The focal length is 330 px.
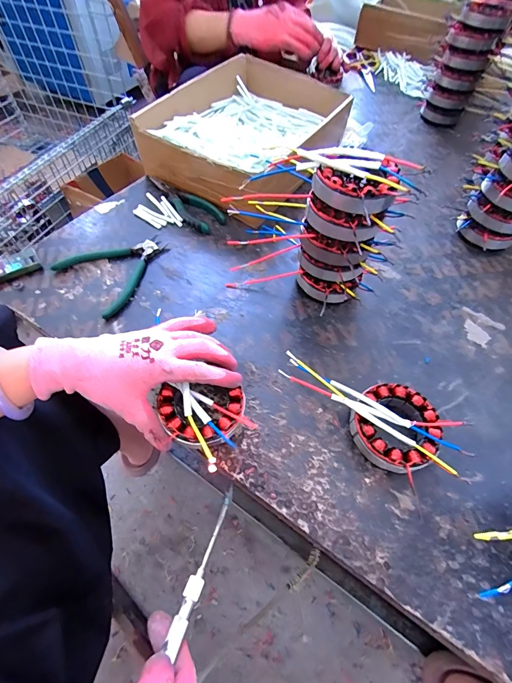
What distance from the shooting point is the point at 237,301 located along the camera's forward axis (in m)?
0.44

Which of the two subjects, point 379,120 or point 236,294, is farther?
point 379,120

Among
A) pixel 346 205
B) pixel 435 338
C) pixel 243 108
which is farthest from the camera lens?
pixel 243 108

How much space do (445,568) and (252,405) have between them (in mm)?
227

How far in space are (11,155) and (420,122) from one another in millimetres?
1613

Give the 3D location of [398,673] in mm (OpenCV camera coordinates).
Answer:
(279, 649, 647)

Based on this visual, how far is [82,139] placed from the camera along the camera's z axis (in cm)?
98.6

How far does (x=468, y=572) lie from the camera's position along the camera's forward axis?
0.952ft

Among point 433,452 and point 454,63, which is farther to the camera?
point 454,63

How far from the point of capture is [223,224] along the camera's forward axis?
517 millimetres

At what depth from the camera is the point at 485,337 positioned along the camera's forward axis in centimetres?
43.2

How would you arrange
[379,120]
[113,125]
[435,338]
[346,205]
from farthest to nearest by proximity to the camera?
[113,125]
[379,120]
[435,338]
[346,205]

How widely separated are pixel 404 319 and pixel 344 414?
167mm

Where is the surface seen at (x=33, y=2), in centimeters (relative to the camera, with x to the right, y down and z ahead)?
(-64.0, -97.5, 95.1)

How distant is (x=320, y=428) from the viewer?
35.6 cm

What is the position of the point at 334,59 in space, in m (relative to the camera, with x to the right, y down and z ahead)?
(0.180, -0.650, 0.762)

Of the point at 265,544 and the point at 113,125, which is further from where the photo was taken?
the point at 113,125

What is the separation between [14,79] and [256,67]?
1.30 meters

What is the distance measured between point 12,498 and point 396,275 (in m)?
0.53

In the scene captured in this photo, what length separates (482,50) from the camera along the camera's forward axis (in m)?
0.63

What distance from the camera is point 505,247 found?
52.2 cm

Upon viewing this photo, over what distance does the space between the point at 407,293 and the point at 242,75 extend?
0.53 meters

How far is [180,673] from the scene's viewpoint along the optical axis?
8.79 inches
